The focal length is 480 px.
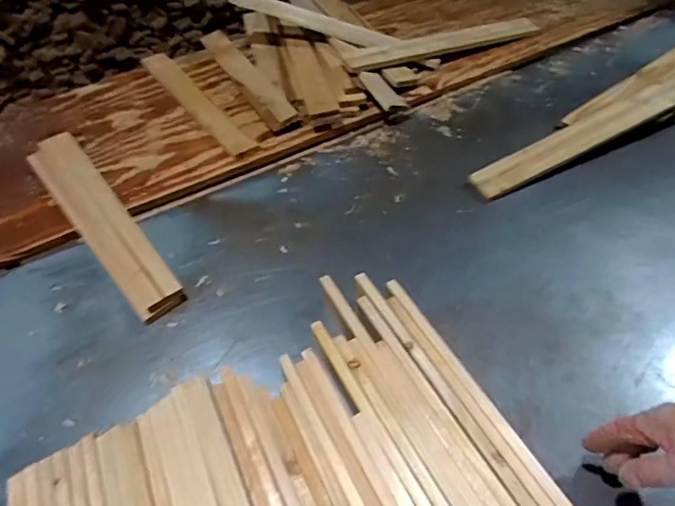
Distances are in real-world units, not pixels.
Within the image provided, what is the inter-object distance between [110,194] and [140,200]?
2.27 inches

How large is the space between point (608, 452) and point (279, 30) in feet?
3.71

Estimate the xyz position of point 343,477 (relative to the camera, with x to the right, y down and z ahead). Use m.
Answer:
(0.006, 0.238, 0.511)

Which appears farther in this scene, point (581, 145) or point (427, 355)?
point (581, 145)

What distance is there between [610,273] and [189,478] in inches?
24.70

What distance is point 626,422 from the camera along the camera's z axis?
47.9 cm

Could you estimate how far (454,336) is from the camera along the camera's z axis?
0.66 metres

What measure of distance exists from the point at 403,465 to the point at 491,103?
0.78 meters

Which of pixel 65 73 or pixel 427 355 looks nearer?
pixel 427 355

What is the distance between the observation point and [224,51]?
1197mm

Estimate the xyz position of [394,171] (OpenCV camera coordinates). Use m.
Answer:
(0.107, -0.153, 0.901)

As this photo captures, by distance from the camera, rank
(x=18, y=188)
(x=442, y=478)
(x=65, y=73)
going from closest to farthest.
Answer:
(x=442, y=478), (x=18, y=188), (x=65, y=73)

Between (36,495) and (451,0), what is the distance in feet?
4.45

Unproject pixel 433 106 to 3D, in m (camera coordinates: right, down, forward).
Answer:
(0.202, -0.310, 1.018)

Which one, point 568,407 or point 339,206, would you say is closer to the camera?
point 568,407

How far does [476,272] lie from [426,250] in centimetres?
8.5

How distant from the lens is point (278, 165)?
3.067 ft

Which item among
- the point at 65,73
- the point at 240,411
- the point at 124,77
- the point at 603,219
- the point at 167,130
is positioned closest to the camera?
the point at 240,411

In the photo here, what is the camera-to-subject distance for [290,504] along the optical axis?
49.9cm

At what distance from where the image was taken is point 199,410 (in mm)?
567

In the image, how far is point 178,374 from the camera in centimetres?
66.4

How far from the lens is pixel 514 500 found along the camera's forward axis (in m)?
0.48

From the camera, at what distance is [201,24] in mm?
2084
